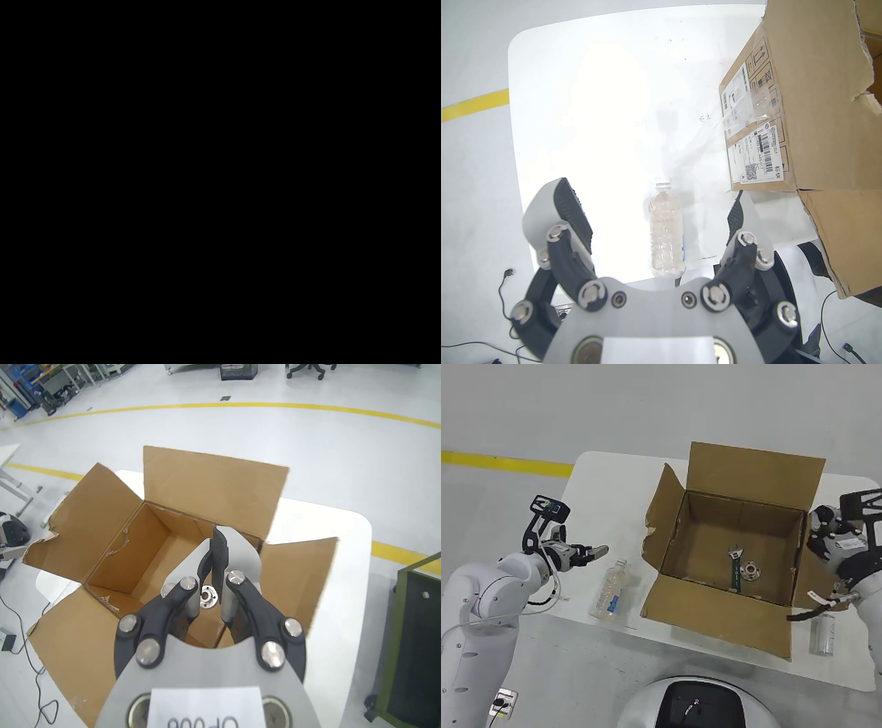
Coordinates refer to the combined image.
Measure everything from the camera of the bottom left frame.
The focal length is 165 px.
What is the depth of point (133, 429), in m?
2.097
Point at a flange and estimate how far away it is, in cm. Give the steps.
Position in the image: (207, 597)
Edges: (208, 585), (208, 608)
Apparent size = 608 - 585 = 23 px
True size ~ 5.7 cm
Depth = focal length * true size / apparent size = 165 * 5.7 / 23 = 40.9 cm
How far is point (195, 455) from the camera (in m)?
0.294
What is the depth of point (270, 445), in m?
1.530
